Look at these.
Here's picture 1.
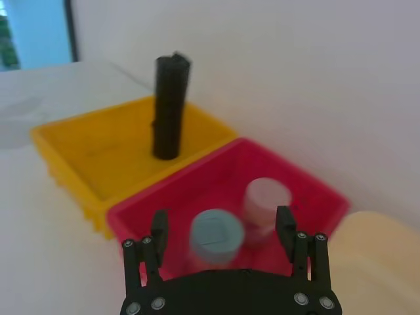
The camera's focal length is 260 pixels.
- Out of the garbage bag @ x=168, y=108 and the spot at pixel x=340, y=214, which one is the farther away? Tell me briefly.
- The garbage bag @ x=168, y=108 is farther.
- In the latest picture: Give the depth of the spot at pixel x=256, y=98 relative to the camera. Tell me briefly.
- The spot at pixel x=256, y=98 sits about 41.0 cm away.
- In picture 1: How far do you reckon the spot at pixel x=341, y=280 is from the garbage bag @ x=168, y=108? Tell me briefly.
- Estimated: 32.1 cm.
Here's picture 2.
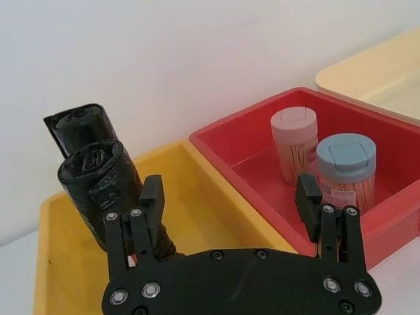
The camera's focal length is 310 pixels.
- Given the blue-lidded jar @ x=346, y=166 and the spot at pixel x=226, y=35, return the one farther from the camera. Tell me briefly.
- The spot at pixel x=226, y=35 is further.
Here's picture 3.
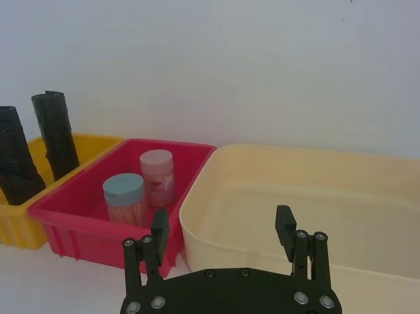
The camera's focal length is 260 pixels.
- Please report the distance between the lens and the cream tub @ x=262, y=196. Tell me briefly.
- It's about 43.7 cm away.
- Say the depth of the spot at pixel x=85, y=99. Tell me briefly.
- The spot at pixel x=85, y=99 sits about 54.2 cm away.
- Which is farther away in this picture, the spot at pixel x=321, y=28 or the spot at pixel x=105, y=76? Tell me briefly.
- The spot at pixel x=105, y=76 lies farther out.
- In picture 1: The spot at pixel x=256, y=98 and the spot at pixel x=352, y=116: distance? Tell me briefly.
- Estimated: 14.1 cm.
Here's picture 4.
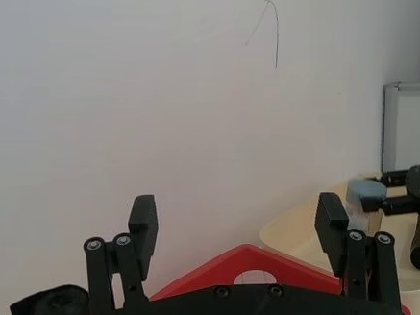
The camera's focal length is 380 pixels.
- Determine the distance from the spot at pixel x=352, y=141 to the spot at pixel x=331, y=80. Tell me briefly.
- Roughly 18.1 cm in a straight line.
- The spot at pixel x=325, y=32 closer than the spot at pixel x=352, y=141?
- Yes
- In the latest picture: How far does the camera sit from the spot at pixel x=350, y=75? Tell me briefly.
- It's roughly 84.4 cm from the lens.
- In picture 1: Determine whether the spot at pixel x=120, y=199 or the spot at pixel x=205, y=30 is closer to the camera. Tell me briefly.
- The spot at pixel x=120, y=199.
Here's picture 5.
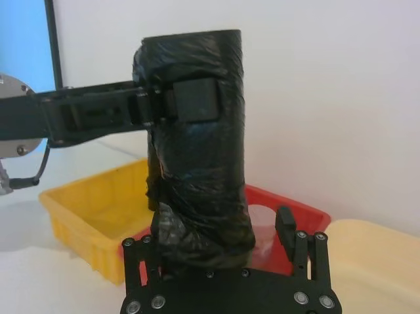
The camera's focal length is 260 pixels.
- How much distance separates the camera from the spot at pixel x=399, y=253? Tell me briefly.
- Maybe 33.4 cm.
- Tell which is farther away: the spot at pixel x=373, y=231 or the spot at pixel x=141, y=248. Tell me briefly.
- The spot at pixel x=373, y=231 is the farther one.
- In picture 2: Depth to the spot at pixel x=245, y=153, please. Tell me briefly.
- 44.0 cm from the camera.
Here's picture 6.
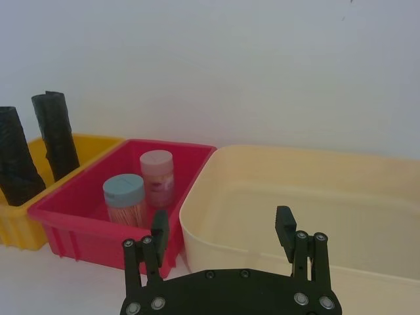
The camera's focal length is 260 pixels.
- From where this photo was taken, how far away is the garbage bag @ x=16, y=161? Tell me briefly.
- The garbage bag @ x=16, y=161 sits about 34.9 cm away.
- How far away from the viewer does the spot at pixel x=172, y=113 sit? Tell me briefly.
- About 51.0 cm from the camera.
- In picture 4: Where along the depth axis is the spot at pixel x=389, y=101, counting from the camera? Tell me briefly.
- The camera is 98.0 cm from the spot at pixel x=389, y=101.
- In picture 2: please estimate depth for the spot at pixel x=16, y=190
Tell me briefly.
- It's 39.0 cm away.
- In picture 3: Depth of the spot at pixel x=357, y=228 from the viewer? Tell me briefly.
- Depth: 37.6 cm.
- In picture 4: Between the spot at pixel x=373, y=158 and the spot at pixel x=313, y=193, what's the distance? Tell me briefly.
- Approximately 30.1 cm.
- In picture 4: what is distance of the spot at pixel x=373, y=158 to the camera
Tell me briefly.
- I'd say 99.0 cm.
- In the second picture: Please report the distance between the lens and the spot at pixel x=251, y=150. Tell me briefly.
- It's about 44.2 cm away.
